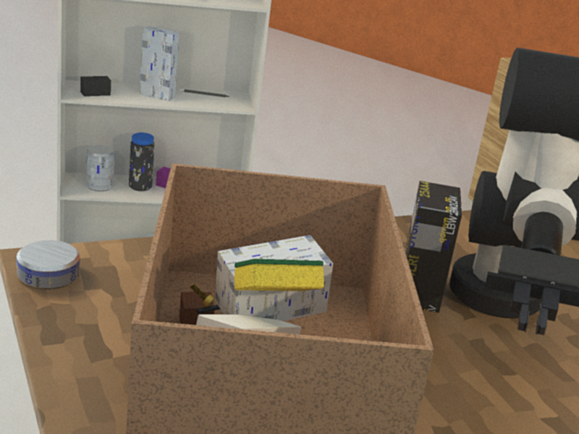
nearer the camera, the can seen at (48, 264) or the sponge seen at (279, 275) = sponge
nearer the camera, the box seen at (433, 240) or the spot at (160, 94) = box seen at (433, 240)
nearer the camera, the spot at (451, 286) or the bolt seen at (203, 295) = bolt seen at (203, 295)
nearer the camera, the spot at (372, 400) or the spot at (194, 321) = spot at (372, 400)
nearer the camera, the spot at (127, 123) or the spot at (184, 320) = spot at (184, 320)
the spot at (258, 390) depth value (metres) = 0.887
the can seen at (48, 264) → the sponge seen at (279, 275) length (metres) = 0.384
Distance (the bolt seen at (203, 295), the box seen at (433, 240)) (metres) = 0.335
